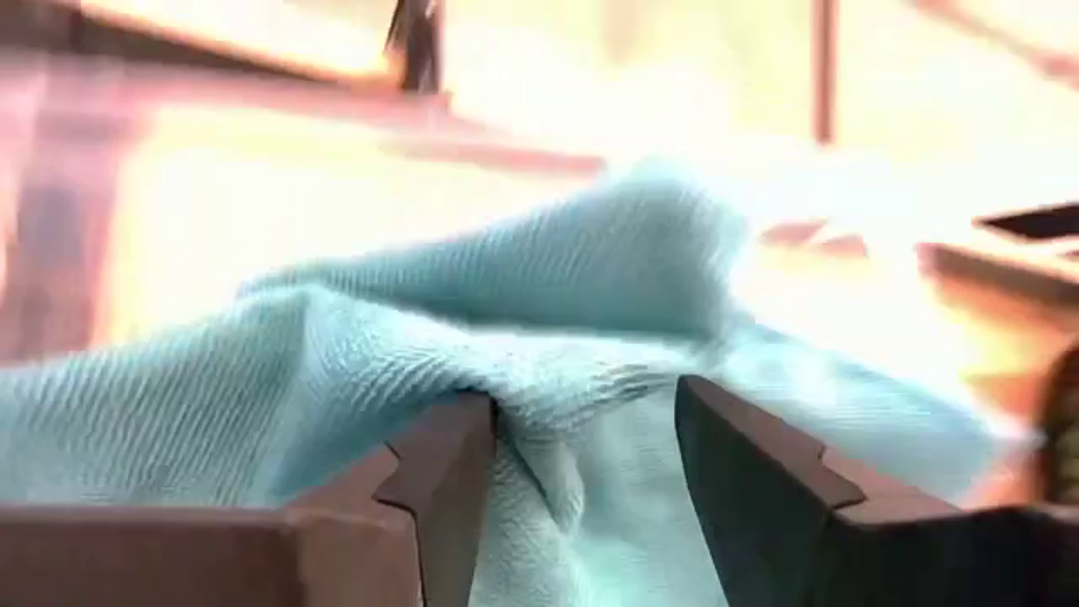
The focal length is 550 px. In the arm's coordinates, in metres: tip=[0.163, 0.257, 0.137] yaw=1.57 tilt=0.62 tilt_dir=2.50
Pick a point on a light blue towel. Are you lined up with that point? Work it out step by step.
Light blue towel: at (557, 311)
Where the gripper would land if lowered straight down: (593, 403)
Error right in the picture ≈ 0.000 m
Error up in the picture ≈ 0.021 m
Picture right, in the arm's axes = (cos(yaw), sin(yaw)) = (cos(1.57), sin(1.57)) = (0.001, 1.000)
Picture up, in the arm's axes = (-sin(yaw), cos(yaw)) = (-1.000, 0.001)
Move = error right × picture right + error up × picture up = 0.000 × (0.001, 1.000) + 0.021 × (-1.000, 0.001) = (-0.021, 0.000) m
New position = tip + move = (0.163, 0.257) + (-0.021, 0.000) = (0.142, 0.257) m
Length of the move = √((-0.021)² + 0.000²) = 0.021 m
Lined up (within 0.02 m)? 0.021 ≥ 0.02, so no
